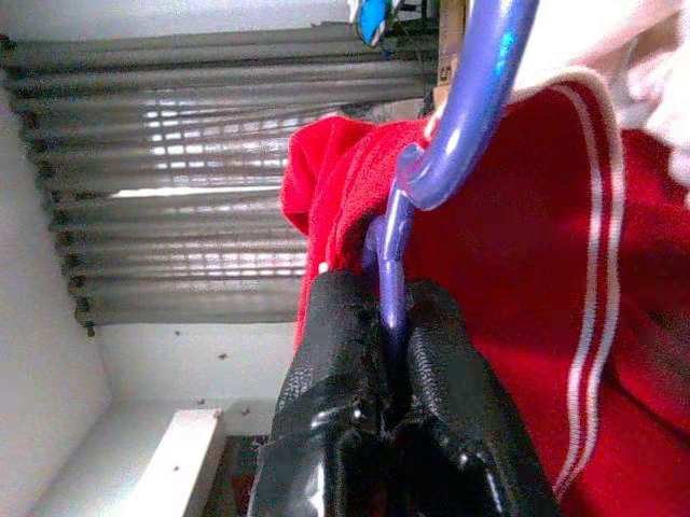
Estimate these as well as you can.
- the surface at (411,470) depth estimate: 60 mm
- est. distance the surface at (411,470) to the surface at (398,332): 21 mm
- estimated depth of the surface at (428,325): 71 mm
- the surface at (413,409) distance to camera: 61 mm
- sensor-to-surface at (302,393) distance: 61 mm
